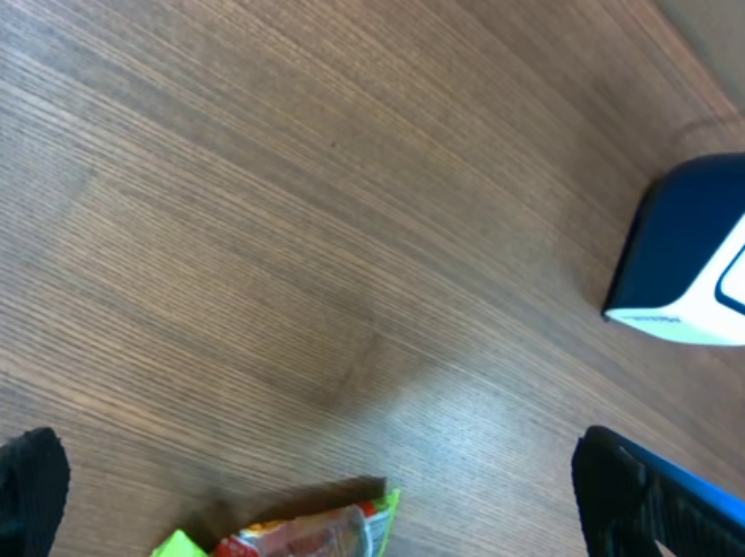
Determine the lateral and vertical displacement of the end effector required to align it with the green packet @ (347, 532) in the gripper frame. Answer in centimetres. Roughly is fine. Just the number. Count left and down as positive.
[-1, 17]

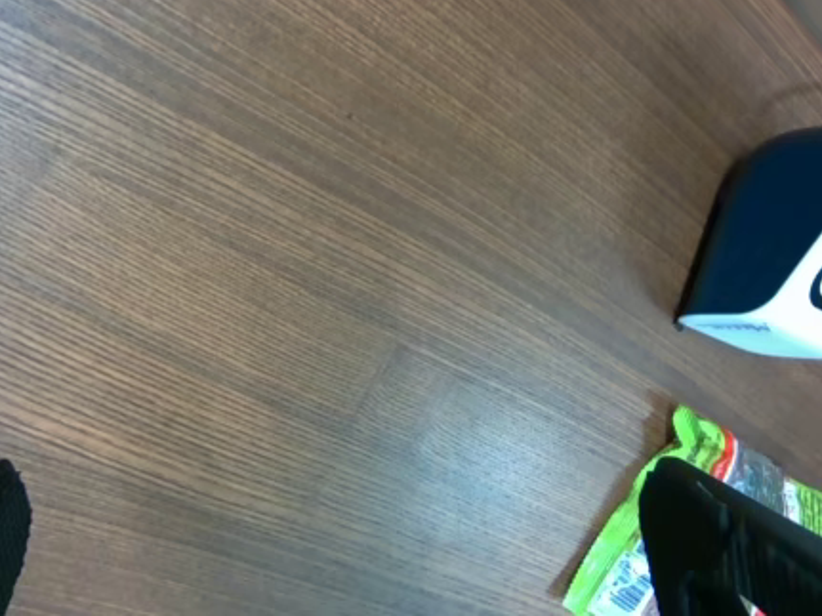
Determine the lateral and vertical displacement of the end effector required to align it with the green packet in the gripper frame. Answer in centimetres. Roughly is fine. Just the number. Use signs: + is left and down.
[-15, 22]

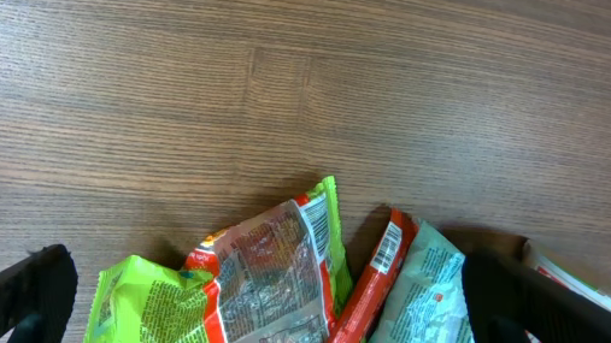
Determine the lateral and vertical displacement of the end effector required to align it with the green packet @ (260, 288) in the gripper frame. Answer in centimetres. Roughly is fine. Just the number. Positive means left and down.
[1, 11]

